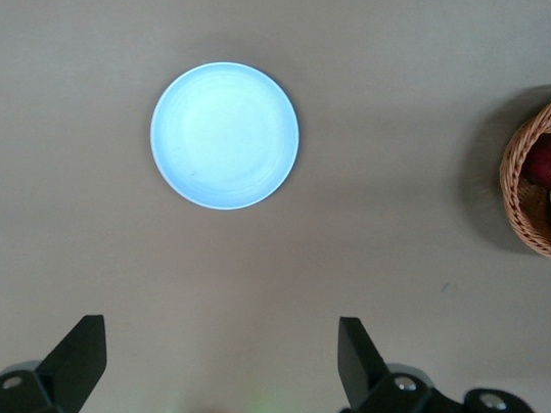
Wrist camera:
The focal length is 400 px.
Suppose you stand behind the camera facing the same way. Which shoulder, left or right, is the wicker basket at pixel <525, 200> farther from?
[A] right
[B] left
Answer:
B
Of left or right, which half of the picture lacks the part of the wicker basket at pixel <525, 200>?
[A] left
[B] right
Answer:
A
